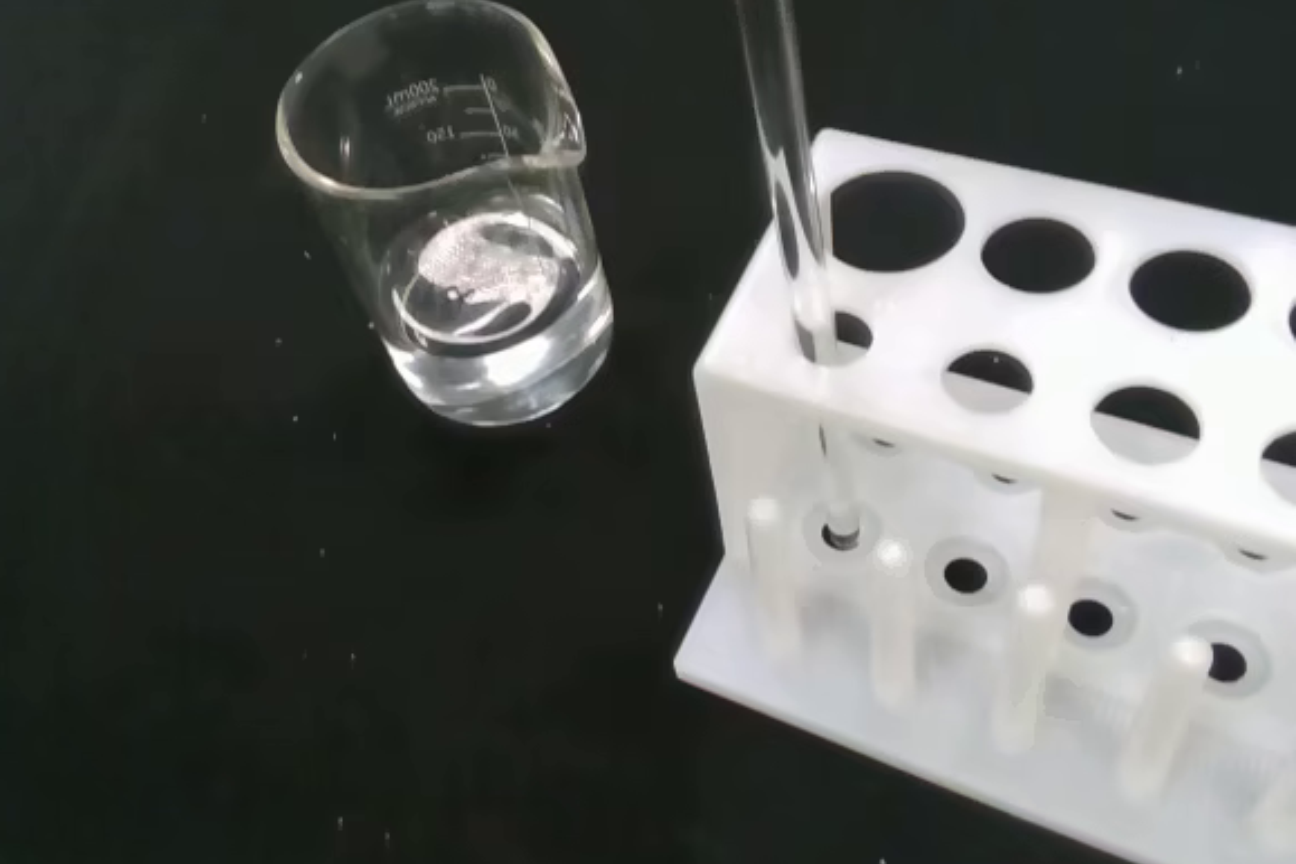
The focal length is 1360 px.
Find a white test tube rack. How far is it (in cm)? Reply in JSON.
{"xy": [1050, 634], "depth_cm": 26.8}
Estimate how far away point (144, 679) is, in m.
0.351
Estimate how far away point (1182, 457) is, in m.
0.244
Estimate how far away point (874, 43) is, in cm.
44.1
